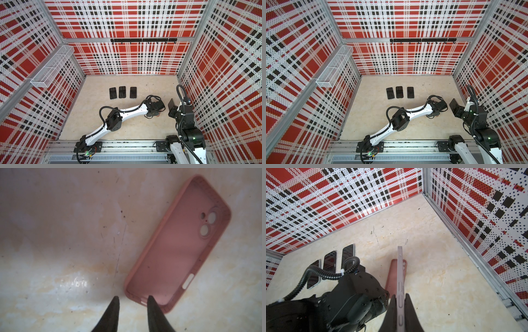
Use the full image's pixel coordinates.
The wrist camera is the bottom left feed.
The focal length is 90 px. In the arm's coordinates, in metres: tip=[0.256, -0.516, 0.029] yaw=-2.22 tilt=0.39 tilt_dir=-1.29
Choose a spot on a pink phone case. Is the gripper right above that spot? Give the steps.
Pink phone case: at (177, 247)
Where the gripper would land: (128, 292)
Error right in the image ≈ 0.062 m
Error up in the image ≈ 0.049 m
Image right, in the arm's axes = (cos(yaw), sin(yaw)) = (cos(-2.22), sin(-2.22)) = (-0.605, -0.797)
Image up, in the arm's axes = (-sin(yaw), cos(yaw)) = (0.797, -0.605)
Move = error right * image right + error up * image up = 0.062 * (-0.605, -0.797) + 0.049 * (0.797, -0.605) = (0.002, -0.079) m
New position = tip + move = (0.256, -0.516) + (0.002, -0.079) = (0.258, -0.595) m
Distance to move = sqrt(0.002^2 + (-0.079)^2) = 0.079 m
Lined up (within 0.02 m)? 0.079 >= 0.02, so no
